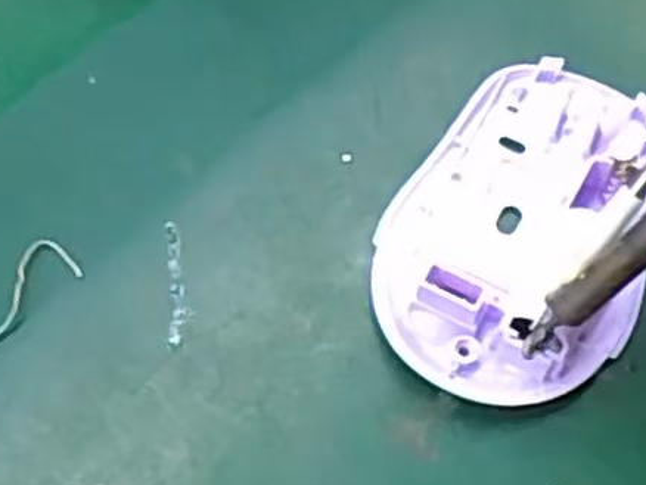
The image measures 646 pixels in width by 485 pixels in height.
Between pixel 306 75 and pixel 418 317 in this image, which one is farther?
pixel 306 75

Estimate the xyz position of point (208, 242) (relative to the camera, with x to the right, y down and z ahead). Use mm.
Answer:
(-28, 0, 256)

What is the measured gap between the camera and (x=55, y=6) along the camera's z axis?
29.4 cm

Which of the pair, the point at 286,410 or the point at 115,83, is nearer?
the point at 286,410

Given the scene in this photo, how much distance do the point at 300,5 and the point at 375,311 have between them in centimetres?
9.9

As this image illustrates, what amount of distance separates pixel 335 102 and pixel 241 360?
77mm

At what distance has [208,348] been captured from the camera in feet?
0.801

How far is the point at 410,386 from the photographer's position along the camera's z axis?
0.242 meters

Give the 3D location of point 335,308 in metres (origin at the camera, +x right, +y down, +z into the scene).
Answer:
(0.003, 0.016, 0.251)

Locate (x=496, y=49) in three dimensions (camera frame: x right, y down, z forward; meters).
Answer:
(0.047, -0.052, 0.281)

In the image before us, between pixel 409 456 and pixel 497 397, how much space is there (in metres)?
0.024

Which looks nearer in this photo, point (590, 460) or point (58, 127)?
point (590, 460)

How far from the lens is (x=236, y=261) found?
10.04 inches

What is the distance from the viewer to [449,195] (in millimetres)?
260

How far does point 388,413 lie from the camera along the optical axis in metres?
0.238

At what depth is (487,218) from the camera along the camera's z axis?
25.9 cm

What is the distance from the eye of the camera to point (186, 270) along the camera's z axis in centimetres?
25.2

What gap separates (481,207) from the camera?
10.22 inches

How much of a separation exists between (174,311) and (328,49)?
3.51 inches

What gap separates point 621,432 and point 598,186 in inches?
2.33
